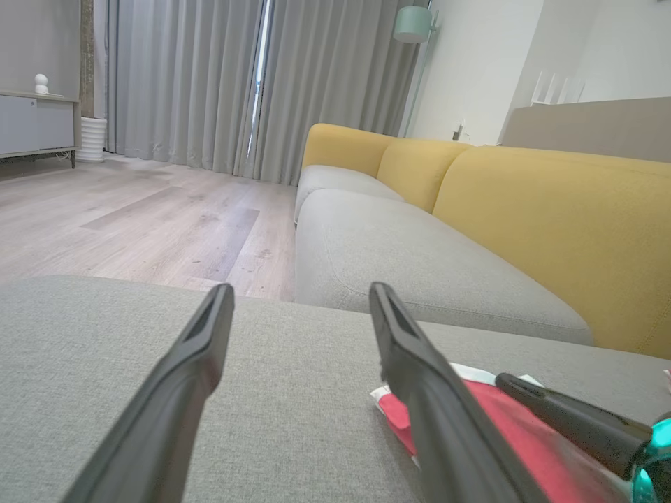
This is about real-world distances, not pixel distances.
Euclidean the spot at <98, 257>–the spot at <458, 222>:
4.6 ft
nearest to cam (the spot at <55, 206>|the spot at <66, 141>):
The spot at <55, 206>
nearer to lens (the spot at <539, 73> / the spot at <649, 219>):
The spot at <649, 219>
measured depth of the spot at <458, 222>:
4.7 ft
